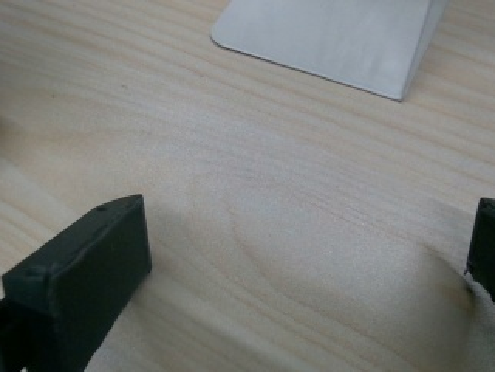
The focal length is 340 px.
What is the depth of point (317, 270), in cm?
9.9
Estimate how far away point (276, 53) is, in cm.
14.1
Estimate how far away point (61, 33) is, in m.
0.144
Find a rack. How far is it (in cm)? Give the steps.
Position in the image: (331, 36)
Edge pixels: (232, 50), (426, 50)
Span in the image = 426 - 232 = 194 px
Actual span ~ 8.1 cm
Distance from the camera = focal length * actual span / span in the image = 340 * 8.1 / 194 = 14.2 cm
